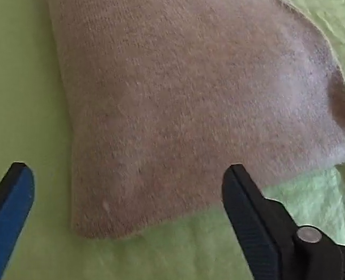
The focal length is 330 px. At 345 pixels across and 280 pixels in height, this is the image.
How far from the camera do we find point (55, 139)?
0.189 metres

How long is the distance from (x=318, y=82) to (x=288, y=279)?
19.9 centimetres

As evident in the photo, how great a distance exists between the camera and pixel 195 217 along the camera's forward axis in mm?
195

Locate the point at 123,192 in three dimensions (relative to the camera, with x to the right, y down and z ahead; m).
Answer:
(-0.023, 0.025, 0.151)

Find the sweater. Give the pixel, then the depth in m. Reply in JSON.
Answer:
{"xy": [177, 70], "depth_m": 0.182}

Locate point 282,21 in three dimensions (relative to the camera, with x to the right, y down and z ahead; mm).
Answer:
(92, -92, 242)

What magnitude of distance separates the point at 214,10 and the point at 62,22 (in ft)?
0.345

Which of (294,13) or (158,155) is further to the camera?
(294,13)

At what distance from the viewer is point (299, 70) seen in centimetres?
22.9

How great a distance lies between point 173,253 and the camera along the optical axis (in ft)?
0.597

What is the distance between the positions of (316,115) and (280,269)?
17.8 centimetres

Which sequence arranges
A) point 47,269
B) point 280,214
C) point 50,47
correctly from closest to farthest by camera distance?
point 280,214, point 47,269, point 50,47

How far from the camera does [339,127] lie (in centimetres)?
23.1

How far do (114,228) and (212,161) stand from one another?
2.47 inches

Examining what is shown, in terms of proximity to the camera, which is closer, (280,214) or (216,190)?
(280,214)

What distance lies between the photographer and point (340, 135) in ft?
0.752

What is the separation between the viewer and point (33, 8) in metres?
0.224

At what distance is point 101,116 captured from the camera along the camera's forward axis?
160 mm
